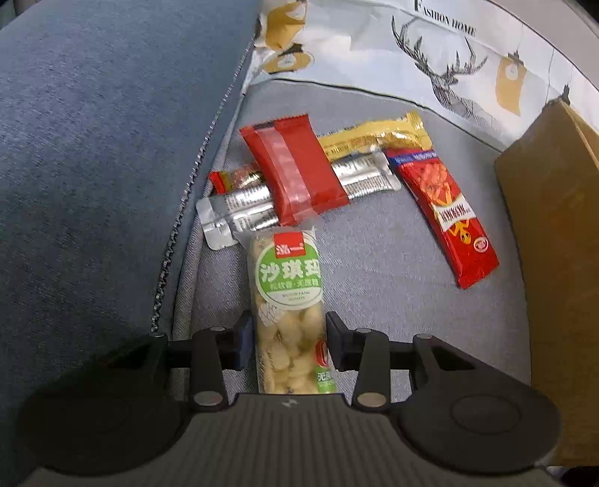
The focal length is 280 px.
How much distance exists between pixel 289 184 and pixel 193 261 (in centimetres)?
8.2

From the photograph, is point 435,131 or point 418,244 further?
point 435,131

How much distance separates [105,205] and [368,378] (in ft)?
0.32

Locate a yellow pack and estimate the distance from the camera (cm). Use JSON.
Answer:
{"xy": [374, 135], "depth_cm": 19.5}

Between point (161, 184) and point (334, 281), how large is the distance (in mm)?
124

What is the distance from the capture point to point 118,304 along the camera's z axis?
0.298 ft

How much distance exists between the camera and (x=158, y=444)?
0.139 feet

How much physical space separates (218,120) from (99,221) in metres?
0.16

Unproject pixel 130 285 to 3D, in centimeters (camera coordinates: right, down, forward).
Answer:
(-6.6, 1.4, 10.0)

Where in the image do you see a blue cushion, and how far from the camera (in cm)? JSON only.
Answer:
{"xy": [93, 150], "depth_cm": 6.9}

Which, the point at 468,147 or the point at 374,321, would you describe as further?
the point at 468,147

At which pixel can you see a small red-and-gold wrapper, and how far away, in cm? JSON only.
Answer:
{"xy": [234, 177], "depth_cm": 19.8}

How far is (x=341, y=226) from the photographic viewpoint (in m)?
0.20

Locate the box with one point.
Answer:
(554, 224)

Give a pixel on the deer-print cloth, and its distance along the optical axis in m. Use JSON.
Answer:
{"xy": [411, 56], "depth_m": 0.321}

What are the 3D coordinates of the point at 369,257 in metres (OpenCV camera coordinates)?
(0.056, 0.004, 0.195)

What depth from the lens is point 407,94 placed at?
274 mm

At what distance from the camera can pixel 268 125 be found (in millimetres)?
195

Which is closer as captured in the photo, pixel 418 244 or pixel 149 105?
pixel 149 105

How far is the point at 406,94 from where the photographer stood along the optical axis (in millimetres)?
275

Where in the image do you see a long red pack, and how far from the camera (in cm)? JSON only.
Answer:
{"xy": [449, 217], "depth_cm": 21.2}

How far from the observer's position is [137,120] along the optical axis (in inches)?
3.49

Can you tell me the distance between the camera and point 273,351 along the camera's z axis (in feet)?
0.42
